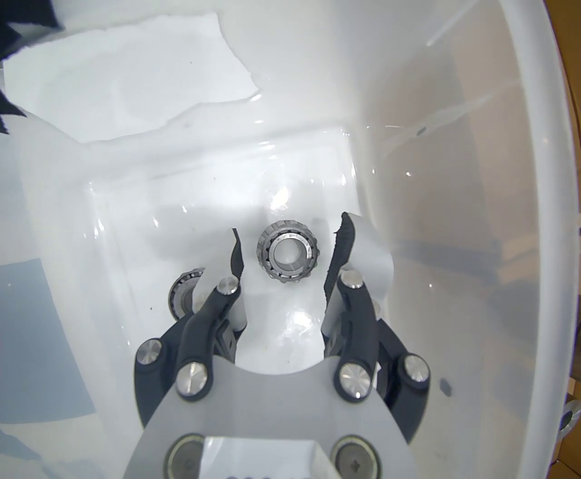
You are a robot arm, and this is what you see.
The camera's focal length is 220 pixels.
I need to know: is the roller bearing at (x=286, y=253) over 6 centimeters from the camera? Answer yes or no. yes
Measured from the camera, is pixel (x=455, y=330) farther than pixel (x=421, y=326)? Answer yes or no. no
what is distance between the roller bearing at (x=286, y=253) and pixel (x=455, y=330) 9.2 centimeters
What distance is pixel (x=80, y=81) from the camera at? 12.2 centimeters
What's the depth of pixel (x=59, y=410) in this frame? 13.9 centimeters
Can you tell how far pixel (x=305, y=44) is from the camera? 13.2 centimeters
